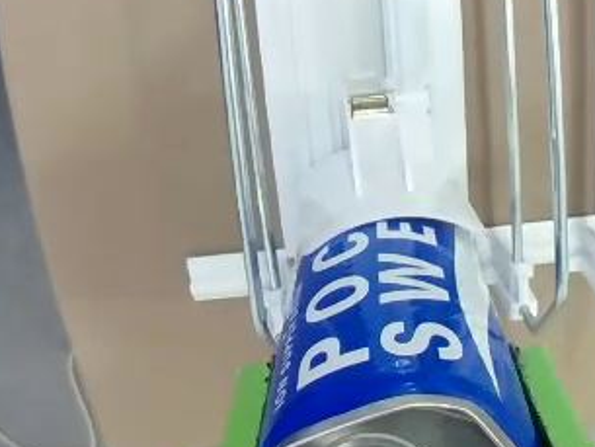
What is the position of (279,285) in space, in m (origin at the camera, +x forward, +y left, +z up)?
(0.251, 0.007, -0.022)

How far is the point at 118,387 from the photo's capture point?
0.913ft

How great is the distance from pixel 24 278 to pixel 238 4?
3.911 feet

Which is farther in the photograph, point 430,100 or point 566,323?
point 566,323

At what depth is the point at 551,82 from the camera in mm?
223

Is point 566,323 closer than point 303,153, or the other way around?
point 303,153

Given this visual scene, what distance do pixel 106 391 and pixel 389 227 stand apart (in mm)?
174

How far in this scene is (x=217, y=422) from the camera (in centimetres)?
28.4

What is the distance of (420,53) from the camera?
0.712 feet

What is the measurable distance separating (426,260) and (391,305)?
1.8cm

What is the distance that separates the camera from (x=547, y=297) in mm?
259

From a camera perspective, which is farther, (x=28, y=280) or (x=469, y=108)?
(x=28, y=280)

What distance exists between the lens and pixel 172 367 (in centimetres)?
27.4

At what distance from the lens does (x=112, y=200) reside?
0.811ft

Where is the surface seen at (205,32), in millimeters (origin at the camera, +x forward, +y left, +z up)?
(223, 31, 62)

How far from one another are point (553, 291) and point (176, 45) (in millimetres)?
165

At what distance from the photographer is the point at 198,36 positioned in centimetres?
22.4
